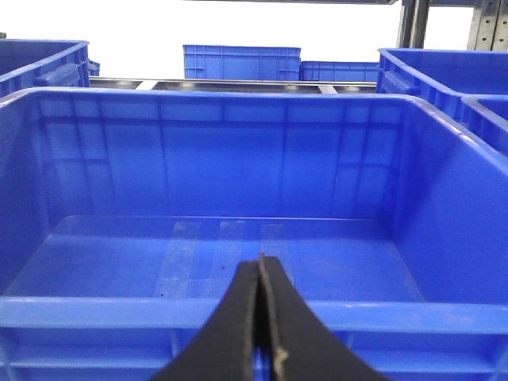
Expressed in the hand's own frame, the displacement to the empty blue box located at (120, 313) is 52 millimeters to the left, 27 millimeters down and 22 millimeters forward.
